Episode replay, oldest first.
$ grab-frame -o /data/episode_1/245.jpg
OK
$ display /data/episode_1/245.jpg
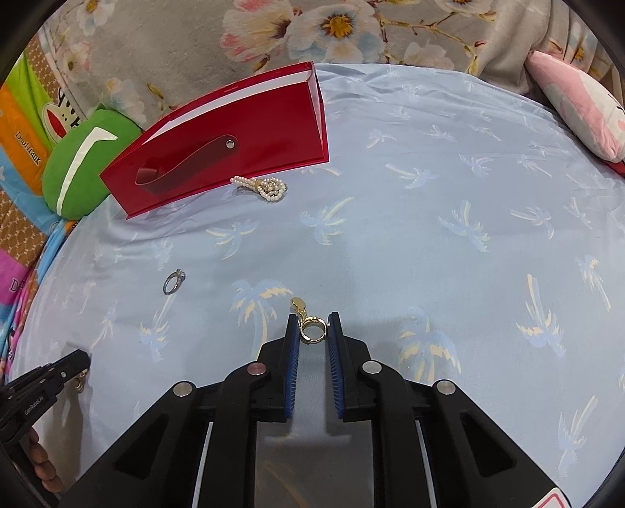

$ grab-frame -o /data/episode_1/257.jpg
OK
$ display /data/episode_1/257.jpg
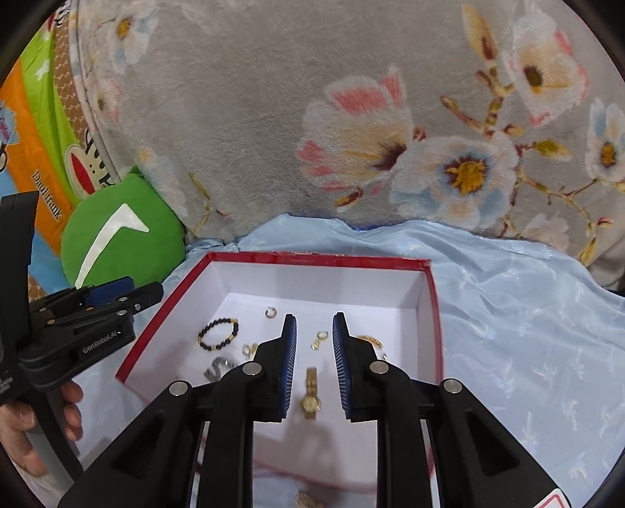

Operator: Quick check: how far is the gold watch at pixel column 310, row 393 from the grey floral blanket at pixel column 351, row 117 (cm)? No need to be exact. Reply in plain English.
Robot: A string stretched from the gold watch at pixel column 310, row 393 to the grey floral blanket at pixel column 351, row 117 would measure 35 cm.
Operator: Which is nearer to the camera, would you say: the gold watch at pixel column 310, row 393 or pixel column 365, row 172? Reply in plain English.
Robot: Comparing the gold watch at pixel column 310, row 393 and pixel column 365, row 172, the smaller distance from the camera belongs to the gold watch at pixel column 310, row 393.
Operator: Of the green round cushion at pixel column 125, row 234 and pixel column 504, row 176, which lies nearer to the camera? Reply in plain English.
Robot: Of the green round cushion at pixel column 125, row 234 and pixel column 504, row 176, the one in front from the camera's view is pixel column 504, row 176.
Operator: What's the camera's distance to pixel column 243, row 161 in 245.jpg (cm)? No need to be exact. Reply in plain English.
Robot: From where the picture was taken, pixel column 243, row 161 in 245.jpg is about 25 cm away.
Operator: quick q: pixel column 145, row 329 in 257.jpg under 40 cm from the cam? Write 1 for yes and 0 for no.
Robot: 1
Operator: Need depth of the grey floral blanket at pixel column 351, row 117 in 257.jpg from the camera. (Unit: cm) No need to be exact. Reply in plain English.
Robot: The camera depth at the grey floral blanket at pixel column 351, row 117 in 257.jpg is 28 cm.
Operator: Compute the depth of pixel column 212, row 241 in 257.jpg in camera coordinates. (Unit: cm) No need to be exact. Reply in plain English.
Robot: The range from the camera to pixel column 212, row 241 in 257.jpg is 54 cm.
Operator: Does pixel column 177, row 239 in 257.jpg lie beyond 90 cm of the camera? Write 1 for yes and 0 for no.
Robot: 0
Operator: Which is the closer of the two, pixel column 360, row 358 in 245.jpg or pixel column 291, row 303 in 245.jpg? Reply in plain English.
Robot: Between pixel column 360, row 358 in 245.jpg and pixel column 291, row 303 in 245.jpg, the one closer to the camera is pixel column 360, row 358 in 245.jpg.
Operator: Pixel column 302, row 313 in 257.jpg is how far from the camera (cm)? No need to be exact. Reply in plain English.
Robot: The estimated depth of pixel column 302, row 313 in 257.jpg from the camera is 35 cm.
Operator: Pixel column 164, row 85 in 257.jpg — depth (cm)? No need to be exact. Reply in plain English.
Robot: Pixel column 164, row 85 in 257.jpg has a depth from the camera of 27 cm.
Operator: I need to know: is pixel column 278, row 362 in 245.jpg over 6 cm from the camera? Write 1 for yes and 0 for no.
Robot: 1
